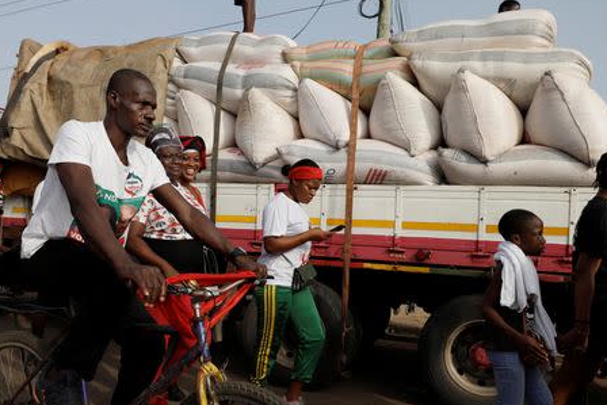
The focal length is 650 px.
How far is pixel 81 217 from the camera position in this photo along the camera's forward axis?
2.32 m

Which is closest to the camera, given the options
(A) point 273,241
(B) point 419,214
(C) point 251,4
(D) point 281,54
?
(A) point 273,241

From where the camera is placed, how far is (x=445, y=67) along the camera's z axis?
16.0ft

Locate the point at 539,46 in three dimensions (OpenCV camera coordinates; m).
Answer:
(1.67, -1.11, 4.80)

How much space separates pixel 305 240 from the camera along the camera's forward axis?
159 inches

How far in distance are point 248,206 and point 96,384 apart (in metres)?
1.79

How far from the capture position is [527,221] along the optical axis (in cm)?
347

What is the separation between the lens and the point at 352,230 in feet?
15.9

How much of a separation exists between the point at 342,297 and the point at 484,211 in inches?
47.6

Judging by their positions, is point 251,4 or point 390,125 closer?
point 390,125

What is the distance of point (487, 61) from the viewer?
188 inches

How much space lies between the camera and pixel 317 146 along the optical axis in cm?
509

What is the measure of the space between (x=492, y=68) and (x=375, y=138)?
97 cm

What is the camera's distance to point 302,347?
4063mm

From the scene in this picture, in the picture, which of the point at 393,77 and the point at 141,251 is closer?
the point at 141,251

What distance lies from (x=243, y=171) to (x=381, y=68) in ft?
4.46

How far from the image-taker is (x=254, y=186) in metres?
5.24

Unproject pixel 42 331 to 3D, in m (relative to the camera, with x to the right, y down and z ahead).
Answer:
(-1.16, 0.57, 2.82)

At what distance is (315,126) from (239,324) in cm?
168

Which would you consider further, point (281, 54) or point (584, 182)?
point (281, 54)

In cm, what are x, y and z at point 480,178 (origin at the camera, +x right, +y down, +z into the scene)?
(122, -17, 463)

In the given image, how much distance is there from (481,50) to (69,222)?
3.39m

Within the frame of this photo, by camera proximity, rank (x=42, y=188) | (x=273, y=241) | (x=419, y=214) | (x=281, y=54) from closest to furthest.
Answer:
1. (x=42, y=188)
2. (x=273, y=241)
3. (x=419, y=214)
4. (x=281, y=54)
